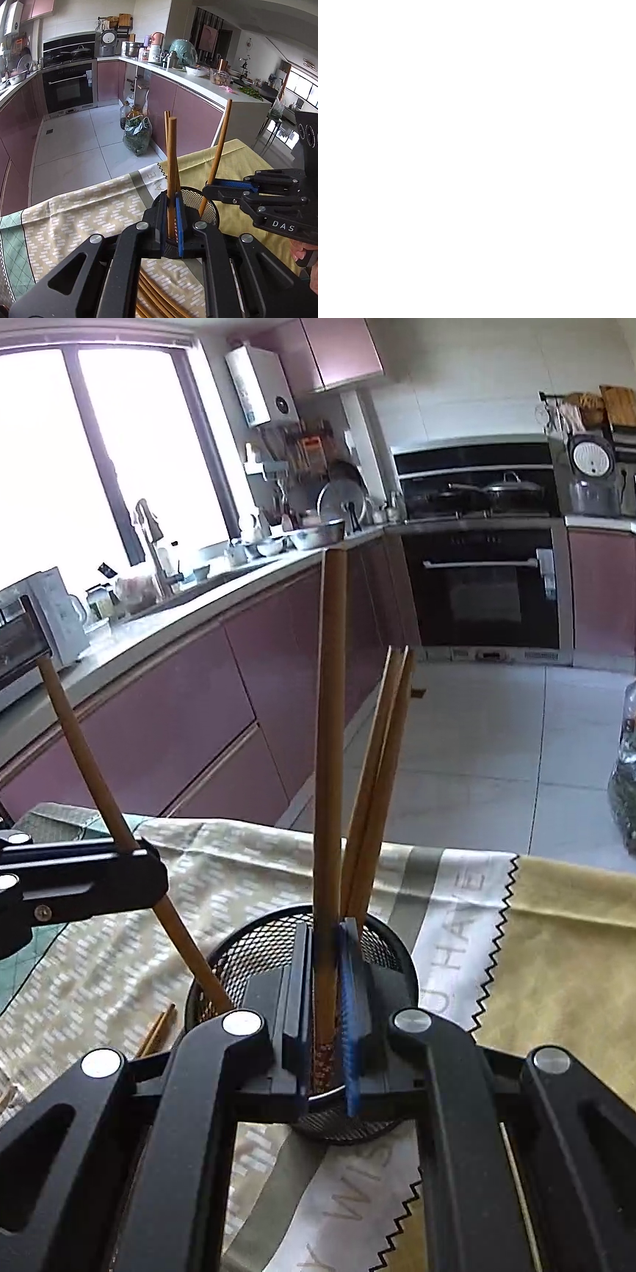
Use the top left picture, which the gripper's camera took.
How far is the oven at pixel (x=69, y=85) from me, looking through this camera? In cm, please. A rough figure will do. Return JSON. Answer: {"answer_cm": 167}
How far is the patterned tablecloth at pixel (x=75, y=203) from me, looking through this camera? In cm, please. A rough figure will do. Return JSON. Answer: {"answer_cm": 25}
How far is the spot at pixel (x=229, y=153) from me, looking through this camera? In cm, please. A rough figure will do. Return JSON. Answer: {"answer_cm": 44}
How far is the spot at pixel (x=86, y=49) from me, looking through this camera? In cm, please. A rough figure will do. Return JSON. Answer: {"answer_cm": 157}
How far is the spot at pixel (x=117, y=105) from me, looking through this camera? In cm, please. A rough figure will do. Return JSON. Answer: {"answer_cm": 224}
